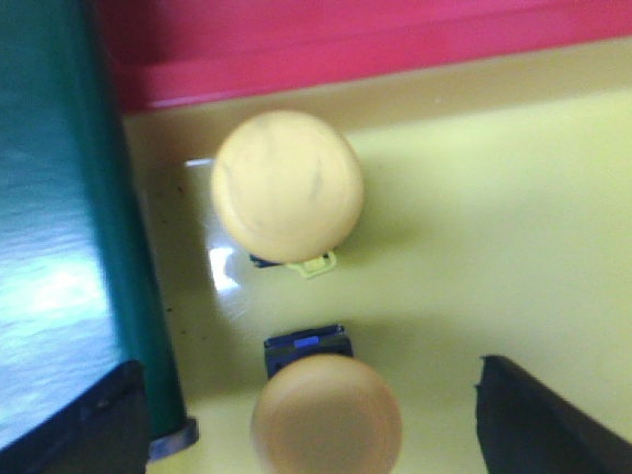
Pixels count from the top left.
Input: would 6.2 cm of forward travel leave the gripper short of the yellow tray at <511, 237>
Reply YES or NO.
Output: YES
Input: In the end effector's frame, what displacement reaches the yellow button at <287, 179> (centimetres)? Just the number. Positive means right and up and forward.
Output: -0.9, 4.0, 3.5
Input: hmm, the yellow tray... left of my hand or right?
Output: right
